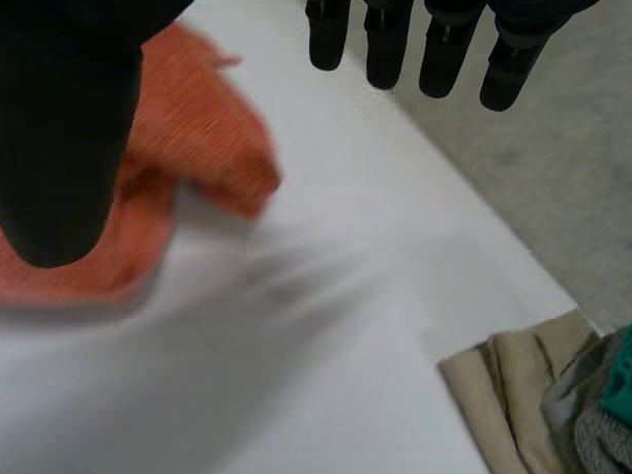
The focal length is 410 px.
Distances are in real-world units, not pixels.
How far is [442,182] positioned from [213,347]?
467mm

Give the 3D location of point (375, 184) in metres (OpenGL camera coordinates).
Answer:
(0.066, 0.058, -0.453)

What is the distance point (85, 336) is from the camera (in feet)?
0.599

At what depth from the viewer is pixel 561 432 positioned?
265mm

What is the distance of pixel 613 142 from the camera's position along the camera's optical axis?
1.802 feet

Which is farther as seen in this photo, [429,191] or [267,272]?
[429,191]

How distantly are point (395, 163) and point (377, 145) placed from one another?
33 millimetres

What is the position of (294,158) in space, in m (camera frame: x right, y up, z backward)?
(-0.021, 0.074, -0.386)

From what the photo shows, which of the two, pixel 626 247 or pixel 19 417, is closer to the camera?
pixel 19 417

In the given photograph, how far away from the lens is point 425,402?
28.3 cm

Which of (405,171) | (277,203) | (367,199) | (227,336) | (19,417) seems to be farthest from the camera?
(405,171)

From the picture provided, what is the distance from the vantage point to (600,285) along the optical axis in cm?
59.1

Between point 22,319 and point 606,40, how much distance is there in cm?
68.7

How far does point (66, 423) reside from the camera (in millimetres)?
159

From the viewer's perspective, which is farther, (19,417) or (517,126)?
(517,126)

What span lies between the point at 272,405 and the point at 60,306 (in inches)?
4.51

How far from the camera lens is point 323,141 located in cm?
44.4

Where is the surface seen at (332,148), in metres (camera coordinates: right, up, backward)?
(0.018, 0.097, -0.446)

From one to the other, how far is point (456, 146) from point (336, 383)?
536mm

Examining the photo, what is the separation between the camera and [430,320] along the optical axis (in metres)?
0.349

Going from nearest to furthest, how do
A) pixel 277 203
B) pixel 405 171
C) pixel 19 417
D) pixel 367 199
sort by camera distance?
pixel 19 417 < pixel 277 203 < pixel 367 199 < pixel 405 171

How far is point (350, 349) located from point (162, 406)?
0.129m

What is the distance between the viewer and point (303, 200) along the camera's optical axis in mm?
351
